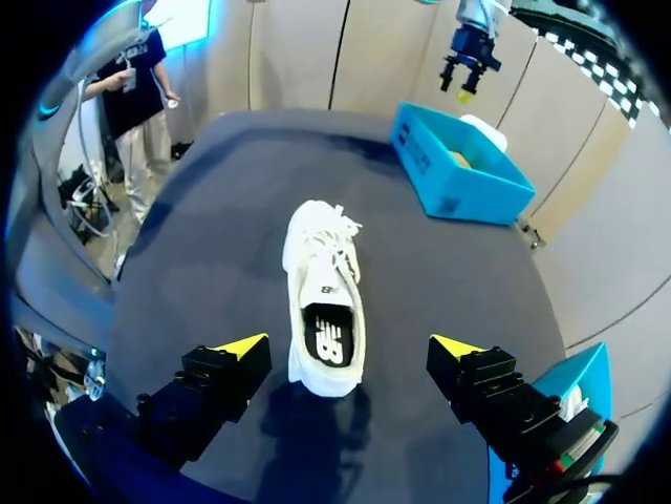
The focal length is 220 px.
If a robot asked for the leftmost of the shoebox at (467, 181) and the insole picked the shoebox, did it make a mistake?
Yes

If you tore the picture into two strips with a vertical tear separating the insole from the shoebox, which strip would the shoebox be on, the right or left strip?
Right

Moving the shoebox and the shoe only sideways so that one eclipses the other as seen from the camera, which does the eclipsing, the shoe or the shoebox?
The shoe

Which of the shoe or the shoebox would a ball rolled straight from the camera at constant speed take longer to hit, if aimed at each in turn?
The shoebox

